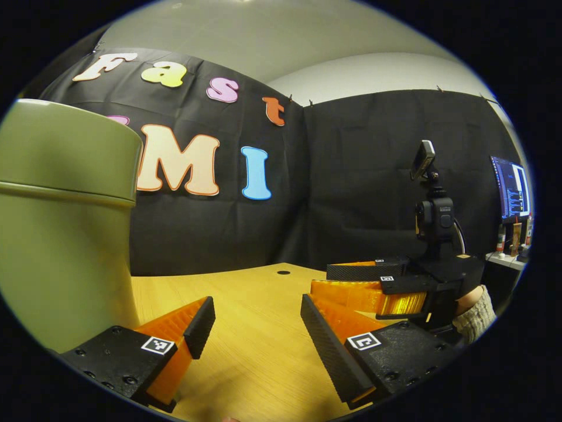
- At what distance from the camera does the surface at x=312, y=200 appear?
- 104.1 centimeters
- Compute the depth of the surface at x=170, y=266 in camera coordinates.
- 56.6 centimeters
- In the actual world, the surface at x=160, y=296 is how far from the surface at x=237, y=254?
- 44.3 centimeters
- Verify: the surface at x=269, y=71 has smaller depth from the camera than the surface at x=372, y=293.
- no
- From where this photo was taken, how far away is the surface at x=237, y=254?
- 78.3 centimeters
